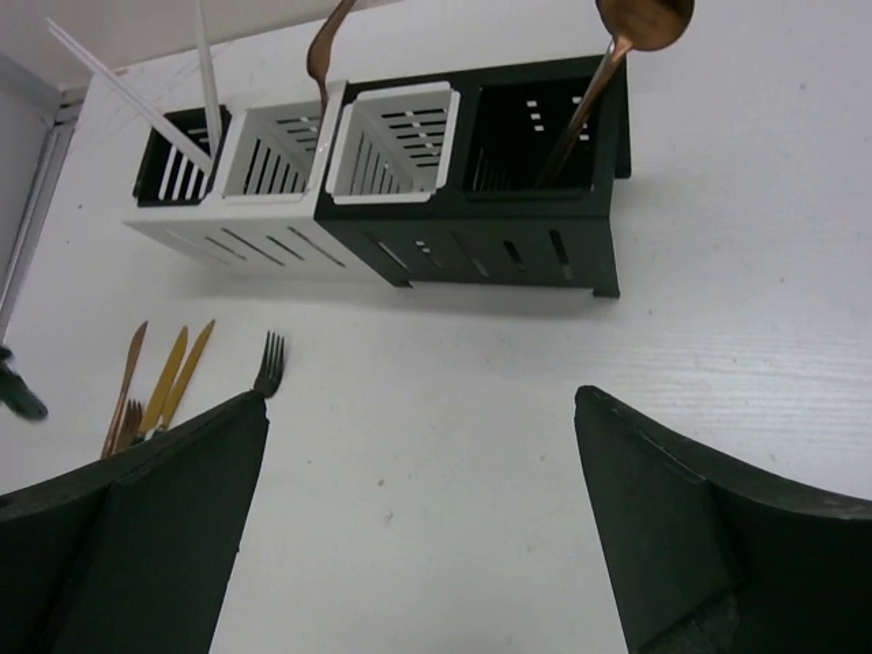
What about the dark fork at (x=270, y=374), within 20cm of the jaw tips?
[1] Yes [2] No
2

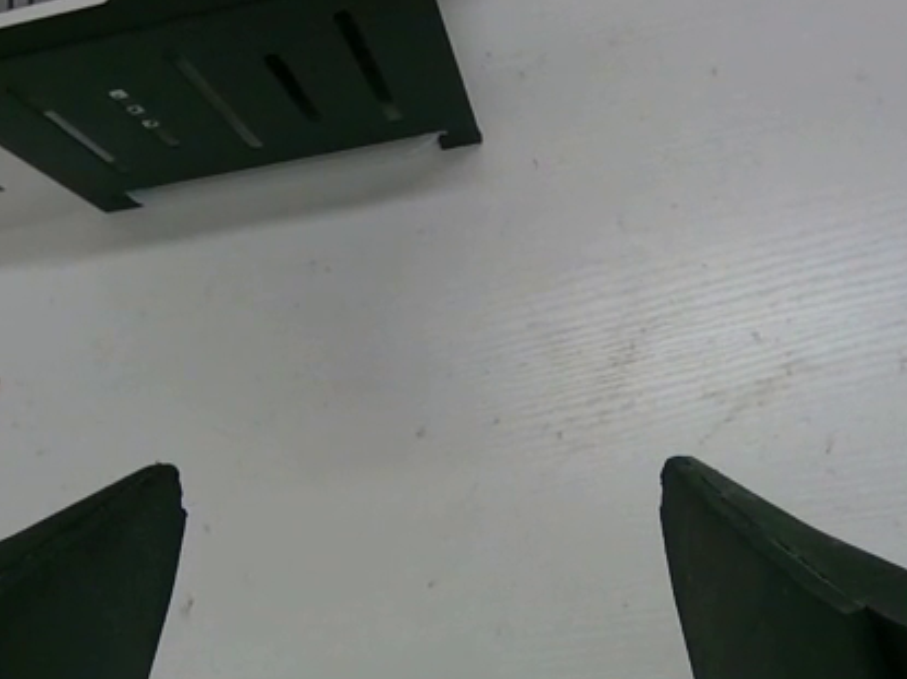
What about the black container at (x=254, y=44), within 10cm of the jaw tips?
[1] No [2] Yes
1

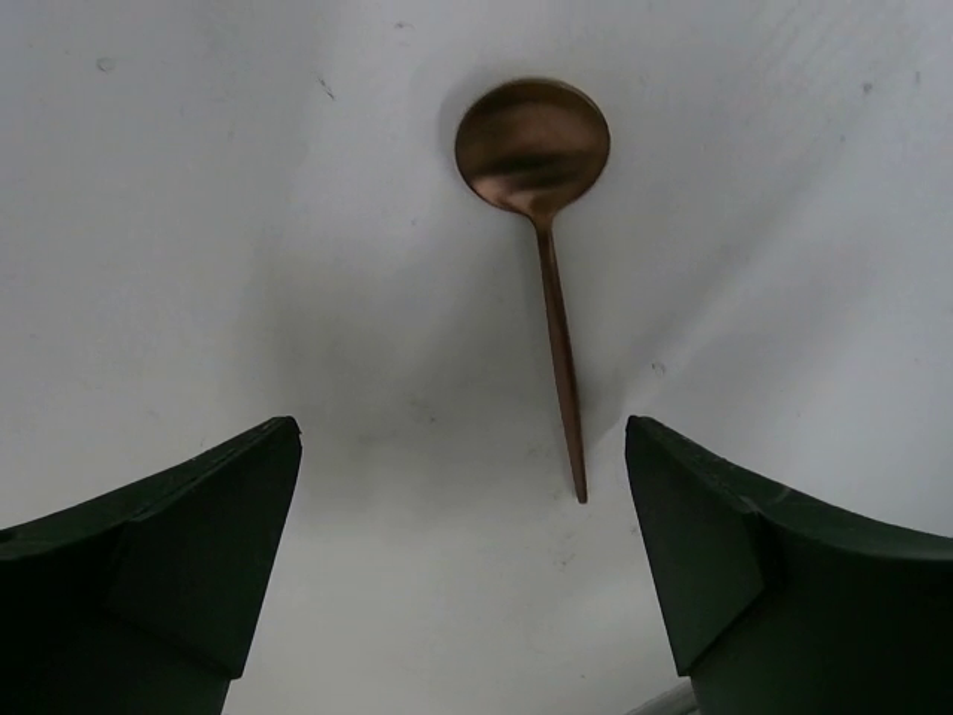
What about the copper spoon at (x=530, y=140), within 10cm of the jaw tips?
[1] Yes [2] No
1

